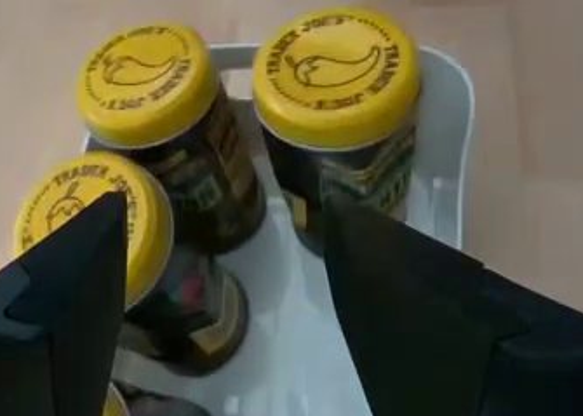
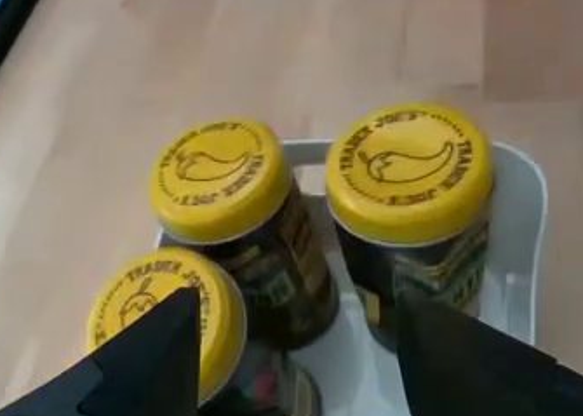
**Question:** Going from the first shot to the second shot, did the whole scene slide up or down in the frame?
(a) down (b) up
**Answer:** (a)

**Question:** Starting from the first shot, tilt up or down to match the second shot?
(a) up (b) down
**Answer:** (a)

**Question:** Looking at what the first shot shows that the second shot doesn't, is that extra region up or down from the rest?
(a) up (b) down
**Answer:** (b)

